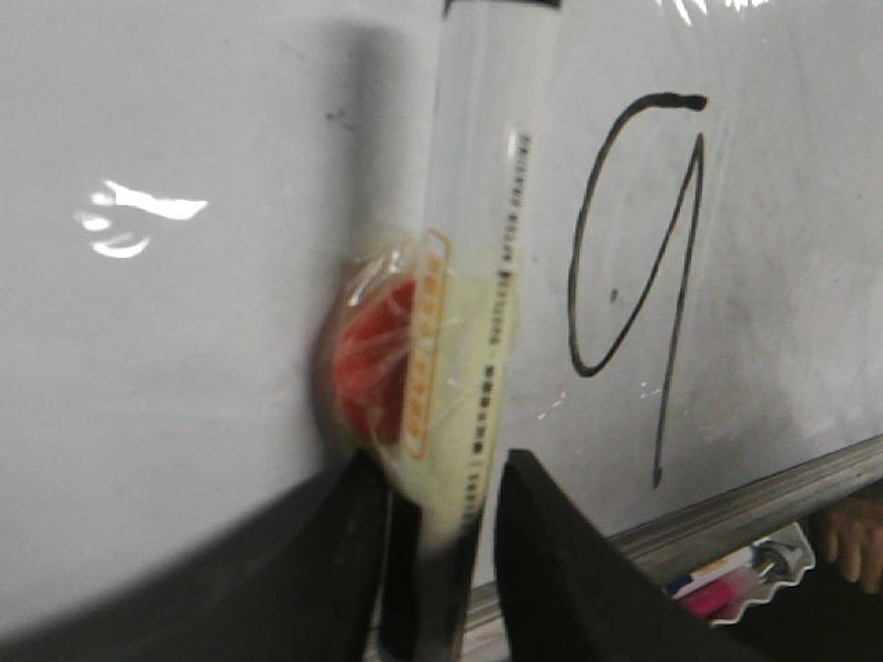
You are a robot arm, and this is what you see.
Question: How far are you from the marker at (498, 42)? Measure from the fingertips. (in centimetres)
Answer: 7.3 cm

